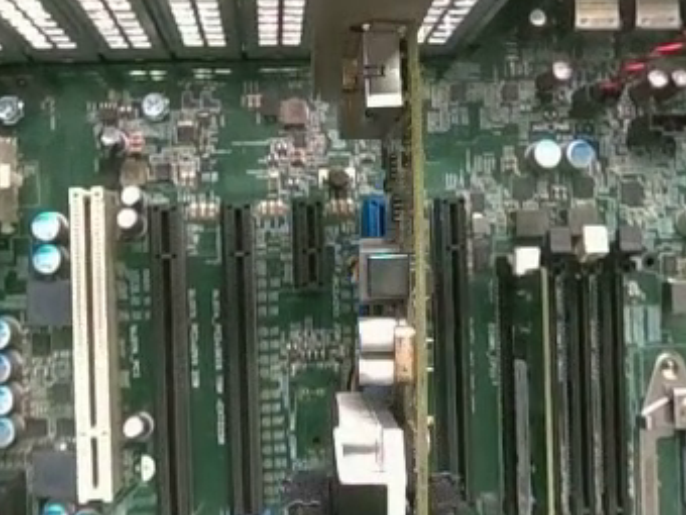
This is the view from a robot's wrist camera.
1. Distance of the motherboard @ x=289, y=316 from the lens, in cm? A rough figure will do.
23 cm
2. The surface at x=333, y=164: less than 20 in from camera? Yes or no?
Yes
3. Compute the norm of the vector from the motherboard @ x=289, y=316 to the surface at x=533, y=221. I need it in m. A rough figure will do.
0.08 m
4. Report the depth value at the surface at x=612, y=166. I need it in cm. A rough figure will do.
24 cm
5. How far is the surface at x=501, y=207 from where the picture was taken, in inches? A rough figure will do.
9 in
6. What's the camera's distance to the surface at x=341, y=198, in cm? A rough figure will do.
24 cm
